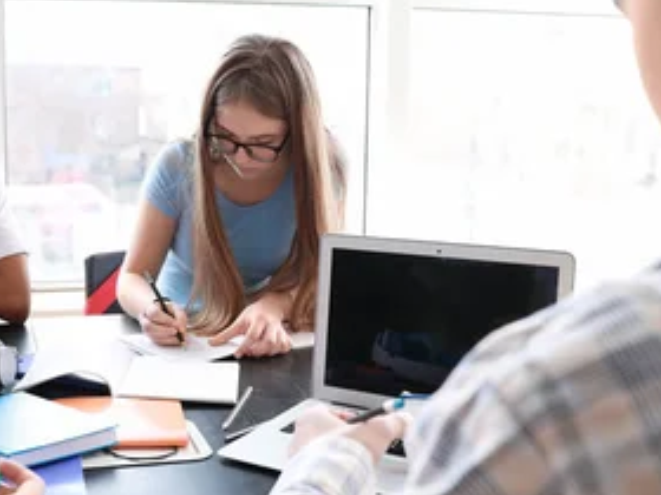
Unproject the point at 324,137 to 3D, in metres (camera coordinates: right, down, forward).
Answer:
(-0.02, -0.26, 2.36)

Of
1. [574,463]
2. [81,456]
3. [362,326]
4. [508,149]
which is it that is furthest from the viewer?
[508,149]

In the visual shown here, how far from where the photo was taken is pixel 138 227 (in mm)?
2393

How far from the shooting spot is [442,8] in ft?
11.8

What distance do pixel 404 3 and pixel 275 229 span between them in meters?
1.46

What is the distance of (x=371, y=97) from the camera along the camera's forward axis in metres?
3.64

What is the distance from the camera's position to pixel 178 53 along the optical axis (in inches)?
131

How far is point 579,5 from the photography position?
383 centimetres

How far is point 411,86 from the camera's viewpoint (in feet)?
11.9

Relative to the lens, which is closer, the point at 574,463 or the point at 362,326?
the point at 574,463

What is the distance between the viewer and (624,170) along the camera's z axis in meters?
4.04

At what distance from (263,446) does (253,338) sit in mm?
497

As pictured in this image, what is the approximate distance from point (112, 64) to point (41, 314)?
89 cm

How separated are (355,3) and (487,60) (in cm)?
58

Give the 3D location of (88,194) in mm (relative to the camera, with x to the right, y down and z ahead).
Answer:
(-833, -184, 3276)

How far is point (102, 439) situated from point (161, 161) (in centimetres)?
124

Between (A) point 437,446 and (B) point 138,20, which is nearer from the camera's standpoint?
(A) point 437,446

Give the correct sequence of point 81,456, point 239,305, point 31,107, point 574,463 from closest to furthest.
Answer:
point 574,463 → point 81,456 → point 239,305 → point 31,107

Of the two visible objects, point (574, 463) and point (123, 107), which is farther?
point (123, 107)

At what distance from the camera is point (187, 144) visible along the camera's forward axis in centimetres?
242

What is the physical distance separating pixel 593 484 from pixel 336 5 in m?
3.18

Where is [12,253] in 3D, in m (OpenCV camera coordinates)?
(-0.78, 0.01, 2.33)

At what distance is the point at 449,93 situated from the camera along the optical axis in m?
3.71
